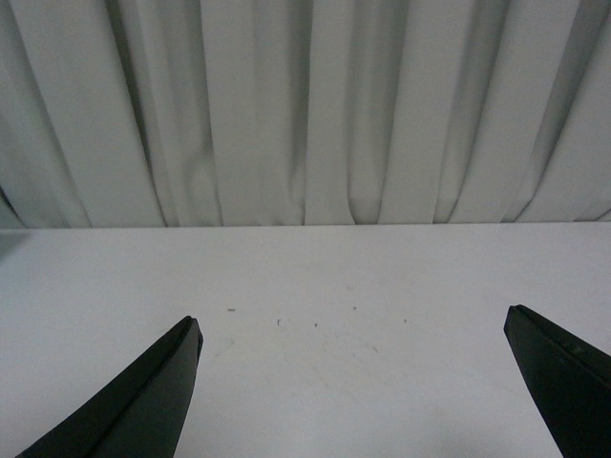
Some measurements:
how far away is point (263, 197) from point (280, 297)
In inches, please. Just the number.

6.8

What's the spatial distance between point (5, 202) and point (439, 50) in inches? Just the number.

27.7

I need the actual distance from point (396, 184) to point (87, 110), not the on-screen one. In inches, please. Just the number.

18.2

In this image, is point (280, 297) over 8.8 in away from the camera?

yes

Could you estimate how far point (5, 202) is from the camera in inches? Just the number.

24.3

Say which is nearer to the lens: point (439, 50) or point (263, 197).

point (439, 50)

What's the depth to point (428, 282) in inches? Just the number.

21.8

